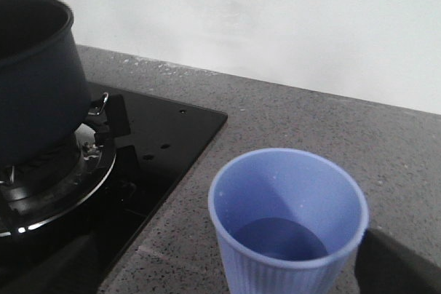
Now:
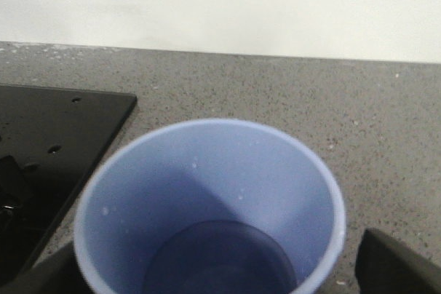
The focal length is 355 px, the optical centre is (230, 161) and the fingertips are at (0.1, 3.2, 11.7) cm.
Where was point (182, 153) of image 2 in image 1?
[268, 168]
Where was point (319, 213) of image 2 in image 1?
[352, 221]
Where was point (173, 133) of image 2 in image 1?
[265, 154]
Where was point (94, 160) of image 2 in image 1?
[192, 159]
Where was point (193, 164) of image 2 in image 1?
[274, 176]
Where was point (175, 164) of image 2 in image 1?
[262, 174]
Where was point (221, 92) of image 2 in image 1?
[295, 121]
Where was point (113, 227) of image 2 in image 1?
[223, 204]
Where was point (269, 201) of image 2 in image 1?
[321, 210]
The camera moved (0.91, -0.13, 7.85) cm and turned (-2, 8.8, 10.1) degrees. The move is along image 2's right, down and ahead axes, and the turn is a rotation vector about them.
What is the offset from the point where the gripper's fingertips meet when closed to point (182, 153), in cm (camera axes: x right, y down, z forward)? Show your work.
Same point in image 1: (268, 168)
Lens distortion: small
Corrected for the turn = (268, 168) rotated by (2, -8.8, -10.1) degrees = (213, 154)
Disparity in x = 213 - 182 = 31 px
Pixels from centre = 213 - 230 = -17 px
Depth = (focal length * move right - pixels from centre * move ahead) / disparity = (355 * 0.91 - (-17) * 7.85) / 31 = (323.05 - (-133.45)) / 31 = 456.5 / 31 = 14.7 cm
Right of the camera = (x - centre x) * depth / focal length = (182 - 230) * 14.7 / 355 = -2.0 cm
Down from the camera = (y - centre y) * depth / focal length = (153 - 161) * 14.7 / 355 = -0.3 cm
From the fingertips = (right, down, depth) - fingertips = (-2.0, -0.3, 14.7) - (0.1, 3.2, 11.7) = (-2.1, -3.5, 3.0) cm
If I closed now, would that point be between the fingertips? no
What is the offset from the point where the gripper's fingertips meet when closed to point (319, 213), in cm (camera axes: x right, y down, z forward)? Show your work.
Same point in image 1: (352, 221)
Lens distortion: small
Corrected for the turn = (352, 221) rotated by (2, -8.8, -10.1) degrees = (301, 190)
Disparity in y = 190 - 213 = -23 px
Pixels from centre = 190 - 161 = 29 px
Depth = (focal length * move down - pixels from centre * move ahead) / disparity = (355 * (-0.13) - 29 * 7.85) / (-23) = (-46.15 - 227.65) / (-23) = -273.8 / (-23) = 11.9 cm
Right of the camera = (x - centre x) * depth / focal length = (319 - 230) * 11.9 / 355 = 3.0 cm
Down from the camera = (y - centre y) * depth / focal length = (213 - 161) * 11.9 / 355 = 1.7 cm
From the fingertips = (right, down, depth) - fingertips = (3.0, 1.7, 11.9) - (0.1, 3.2, 11.7) = (2.9, -1.5, 0.2) cm
If I closed now, would that point be between the fingertips? maybe
